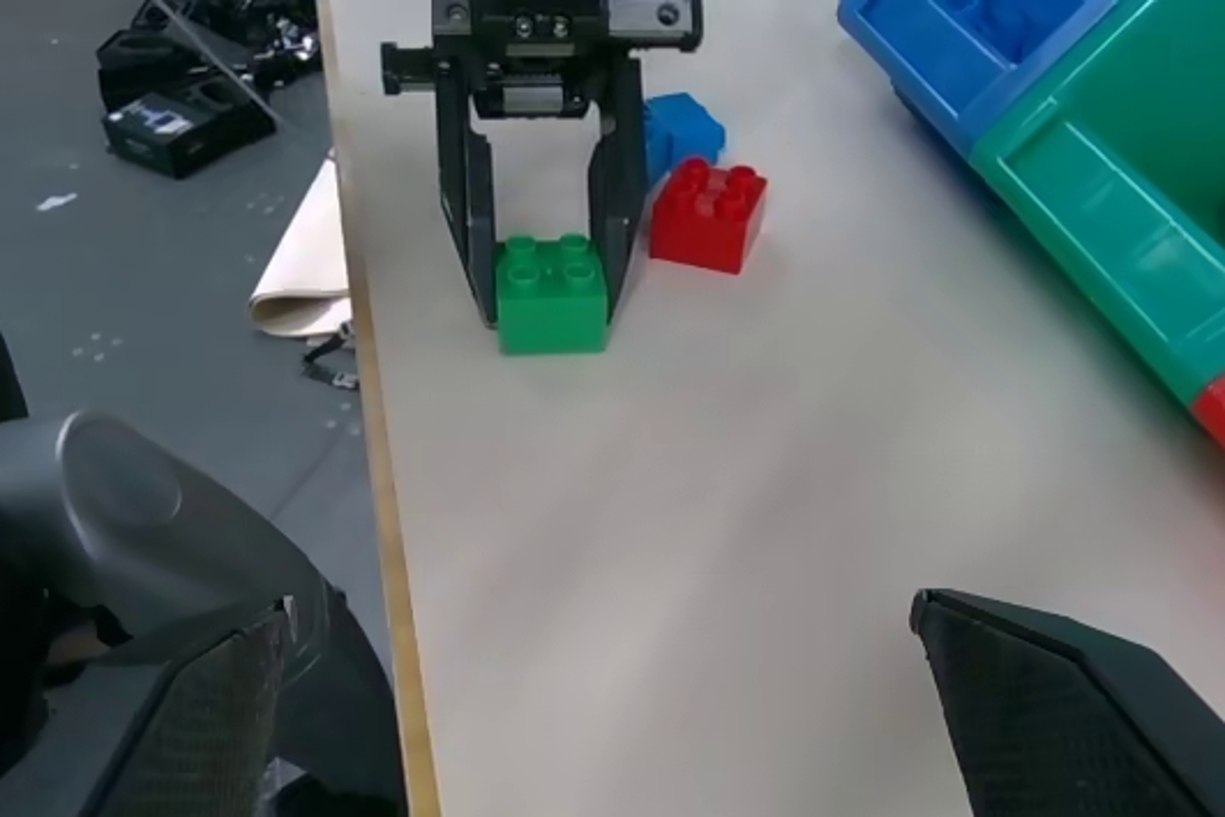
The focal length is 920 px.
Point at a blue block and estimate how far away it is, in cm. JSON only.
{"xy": [684, 125], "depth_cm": 33.1}
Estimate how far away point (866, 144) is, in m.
0.351
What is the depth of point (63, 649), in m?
0.397
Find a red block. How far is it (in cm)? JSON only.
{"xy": [707, 215], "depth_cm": 28.7}
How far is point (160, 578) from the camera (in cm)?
41.0
